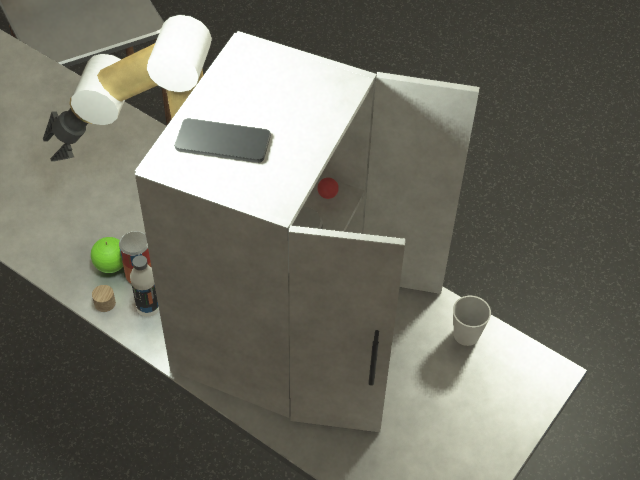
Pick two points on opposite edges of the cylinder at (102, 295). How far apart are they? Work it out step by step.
Real size ≈ 5.9 cm
Edge pixels: (100, 285), (107, 311)
Apparent size = √((107 - 100)² + (311 - 285)²) = 27 px
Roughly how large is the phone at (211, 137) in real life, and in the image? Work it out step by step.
Real size ≈ 15.4 cm
Edge pixels: (178, 133), (267, 146)
Apparent size = √((267 - 178)² + (146 - 133)²) = 90 px
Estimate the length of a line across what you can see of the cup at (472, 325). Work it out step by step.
Real size ≈ 10.3 cm
Edge pixels: (472, 296), (472, 344)
Apparent size = 344 - 296 = 48 px
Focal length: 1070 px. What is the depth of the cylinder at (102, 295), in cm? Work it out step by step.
Depth = focal length · real size / apparent size = 1070 · 5.9 / 27 = 233.8 cm
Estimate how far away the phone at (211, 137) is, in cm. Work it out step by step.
Depth = focal length · real size / apparent size = 1070 · 15.4 / 90 = 183.1 cm
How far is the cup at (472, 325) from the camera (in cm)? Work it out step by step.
Depth = focal length · real size / apparent size = 1070 · 10.3 / 48 = 229.6 cm
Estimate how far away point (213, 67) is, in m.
1.937
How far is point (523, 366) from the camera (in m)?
2.296
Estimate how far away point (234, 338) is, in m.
2.054
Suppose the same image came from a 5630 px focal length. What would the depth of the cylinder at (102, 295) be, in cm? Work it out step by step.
Depth = focal length · real size / apparent size = 5630 · 5.9 / 27 = 1230.3 cm
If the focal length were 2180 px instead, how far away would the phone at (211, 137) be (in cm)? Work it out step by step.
Depth = focal length · real size / apparent size = 2180 · 15.4 / 90 = 373.0 cm
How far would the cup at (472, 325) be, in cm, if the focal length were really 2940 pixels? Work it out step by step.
Depth = focal length · real size / apparent size = 2940 · 10.3 / 48 = 630.9 cm
